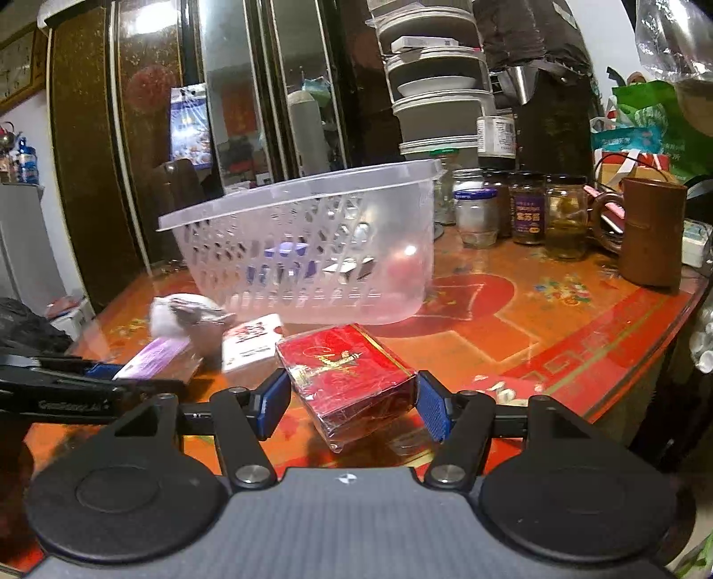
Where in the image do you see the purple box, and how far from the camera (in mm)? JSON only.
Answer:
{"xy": [152, 356], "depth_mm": 205}

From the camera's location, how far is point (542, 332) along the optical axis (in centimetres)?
23.1

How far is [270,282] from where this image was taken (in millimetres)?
295

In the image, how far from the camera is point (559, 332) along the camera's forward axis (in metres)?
0.225

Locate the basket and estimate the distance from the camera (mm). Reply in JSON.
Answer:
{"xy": [308, 250], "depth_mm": 264}

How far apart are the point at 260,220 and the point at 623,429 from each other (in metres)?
0.299

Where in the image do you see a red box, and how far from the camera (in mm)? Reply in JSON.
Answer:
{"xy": [352, 379], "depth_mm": 127}

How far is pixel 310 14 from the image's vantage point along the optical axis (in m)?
1.041

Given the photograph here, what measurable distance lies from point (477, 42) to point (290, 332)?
71.6 cm

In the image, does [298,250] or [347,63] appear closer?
[298,250]

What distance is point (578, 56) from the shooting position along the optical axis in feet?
2.282

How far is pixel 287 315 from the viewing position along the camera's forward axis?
1.017 feet

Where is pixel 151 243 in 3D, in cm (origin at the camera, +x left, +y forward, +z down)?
(79.6, 113.0, -21.5)

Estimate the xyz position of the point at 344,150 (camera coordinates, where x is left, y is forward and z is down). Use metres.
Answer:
(0.033, 1.319, -0.627)

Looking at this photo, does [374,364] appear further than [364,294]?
No

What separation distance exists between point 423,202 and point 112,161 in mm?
1294

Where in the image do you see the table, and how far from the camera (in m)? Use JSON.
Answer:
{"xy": [557, 321], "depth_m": 0.238}

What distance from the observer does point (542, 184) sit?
1.227 feet

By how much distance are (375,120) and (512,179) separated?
110.8cm

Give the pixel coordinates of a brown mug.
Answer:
[651,232]

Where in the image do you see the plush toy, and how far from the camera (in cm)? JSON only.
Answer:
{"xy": [187, 316], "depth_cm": 23.7}

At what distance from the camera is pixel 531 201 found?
15.26 inches

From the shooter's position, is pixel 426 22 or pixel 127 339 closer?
pixel 127 339
